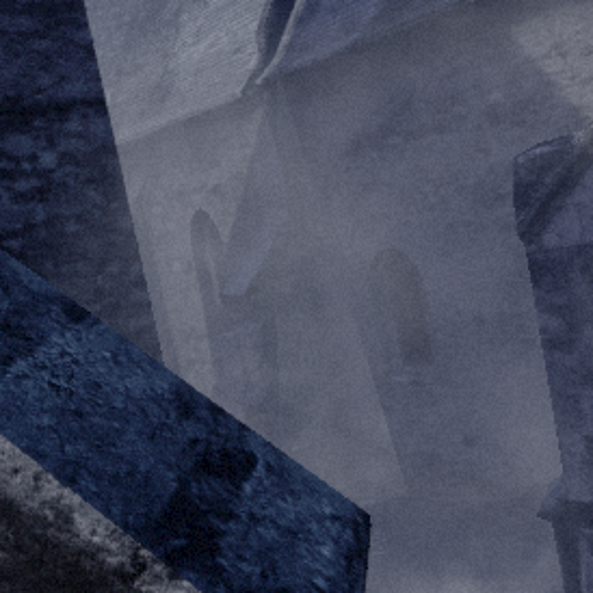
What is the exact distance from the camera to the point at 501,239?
1008cm

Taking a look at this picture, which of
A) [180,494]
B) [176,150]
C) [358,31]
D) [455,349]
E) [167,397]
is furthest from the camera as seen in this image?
[176,150]

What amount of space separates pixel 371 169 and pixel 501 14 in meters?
2.78

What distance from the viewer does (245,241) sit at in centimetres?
1298

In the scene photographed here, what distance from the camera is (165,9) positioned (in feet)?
50.9

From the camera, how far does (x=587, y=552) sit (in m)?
6.53

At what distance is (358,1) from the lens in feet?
35.7

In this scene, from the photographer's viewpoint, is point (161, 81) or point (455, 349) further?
point (161, 81)

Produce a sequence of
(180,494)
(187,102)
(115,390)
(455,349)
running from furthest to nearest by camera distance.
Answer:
(187,102), (455,349), (115,390), (180,494)

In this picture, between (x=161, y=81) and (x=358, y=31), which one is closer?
(x=358, y=31)

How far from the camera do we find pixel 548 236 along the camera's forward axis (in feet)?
20.0

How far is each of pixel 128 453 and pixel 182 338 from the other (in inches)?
549

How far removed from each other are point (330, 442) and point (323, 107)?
579cm

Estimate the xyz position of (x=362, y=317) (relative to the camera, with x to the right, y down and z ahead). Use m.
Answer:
(0.99, 0.33, 12.06)

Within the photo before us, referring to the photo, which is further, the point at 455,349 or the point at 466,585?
the point at 455,349

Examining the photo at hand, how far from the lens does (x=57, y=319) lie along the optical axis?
1.74 meters

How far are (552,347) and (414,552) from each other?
213 inches

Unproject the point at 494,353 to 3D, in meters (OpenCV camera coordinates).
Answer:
(2.65, 0.80, 10.61)

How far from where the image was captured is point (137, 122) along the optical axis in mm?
14108

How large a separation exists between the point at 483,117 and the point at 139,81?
27.0ft

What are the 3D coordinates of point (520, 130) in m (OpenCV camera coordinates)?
(2.68, -2.09, 9.52)

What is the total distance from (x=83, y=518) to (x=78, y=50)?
4.56 meters

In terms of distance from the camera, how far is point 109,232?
517 centimetres
